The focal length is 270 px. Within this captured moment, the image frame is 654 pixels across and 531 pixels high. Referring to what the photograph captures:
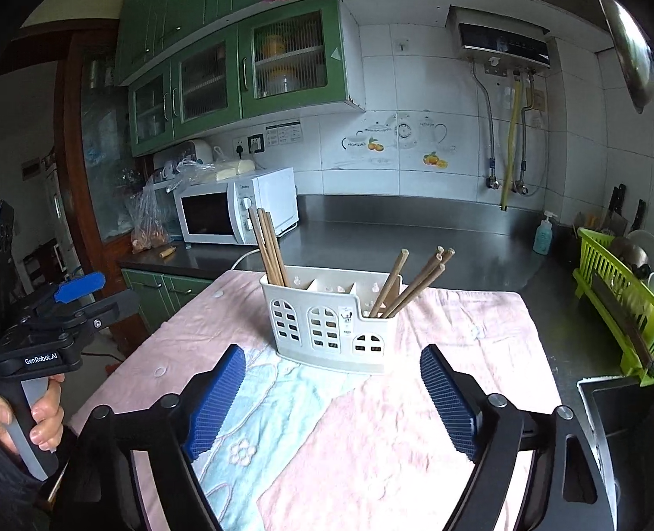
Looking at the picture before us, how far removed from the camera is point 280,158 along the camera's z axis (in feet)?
3.699

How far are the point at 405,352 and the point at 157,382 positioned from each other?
1.428 ft

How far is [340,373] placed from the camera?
38.6cm

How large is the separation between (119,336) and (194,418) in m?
1.626

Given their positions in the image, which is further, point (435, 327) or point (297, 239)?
point (297, 239)

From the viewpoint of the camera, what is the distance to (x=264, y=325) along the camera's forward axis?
19.89 inches

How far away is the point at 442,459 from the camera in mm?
230

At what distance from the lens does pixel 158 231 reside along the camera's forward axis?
1.065 metres

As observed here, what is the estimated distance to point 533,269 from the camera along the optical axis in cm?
65.1

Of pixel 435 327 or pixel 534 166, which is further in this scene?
pixel 534 166

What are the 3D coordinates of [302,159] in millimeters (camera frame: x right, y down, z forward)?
(-107, -466, 1103)

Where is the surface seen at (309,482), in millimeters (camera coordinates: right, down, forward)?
(-21, 247, 227)

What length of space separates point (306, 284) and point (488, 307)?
0.391m

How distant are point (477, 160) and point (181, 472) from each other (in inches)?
45.03

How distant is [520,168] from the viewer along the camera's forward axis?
797 mm

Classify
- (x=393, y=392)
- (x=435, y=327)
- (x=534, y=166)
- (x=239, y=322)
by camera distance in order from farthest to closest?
1. (x=534, y=166)
2. (x=239, y=322)
3. (x=435, y=327)
4. (x=393, y=392)

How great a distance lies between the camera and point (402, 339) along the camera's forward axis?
44.0 cm
